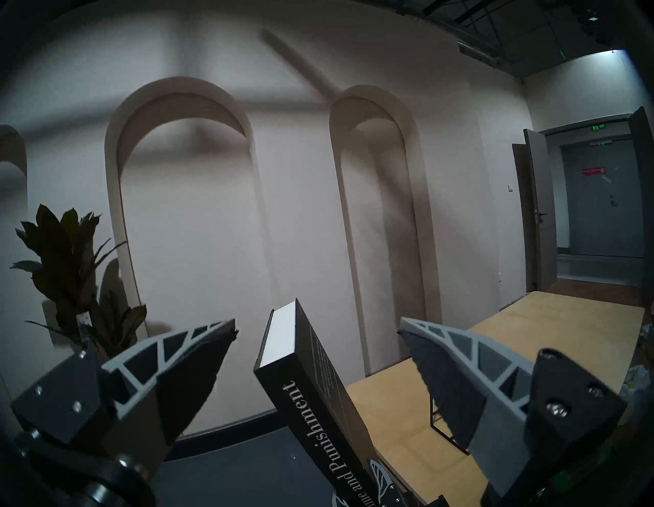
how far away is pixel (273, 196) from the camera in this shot Looking through the camera, pixel (273, 196) is about 143.7cm away.
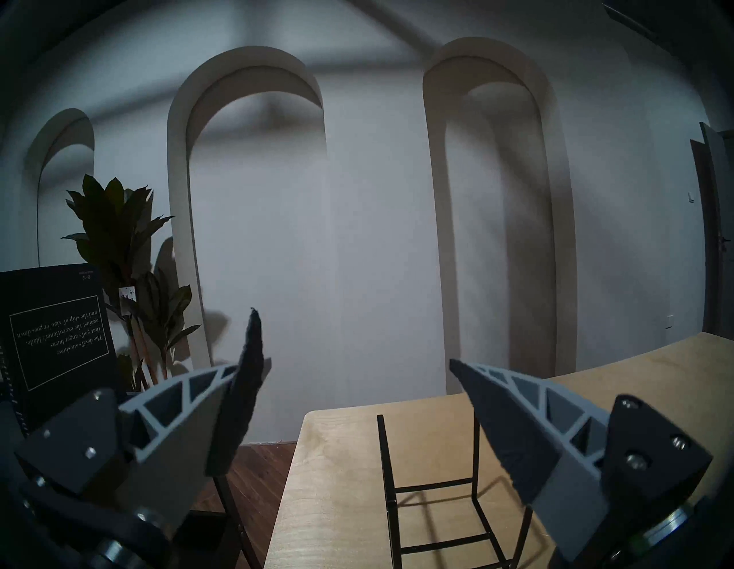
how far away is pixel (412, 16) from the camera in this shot Looking through the camera, pixel (412, 16) is about 124.3cm away.
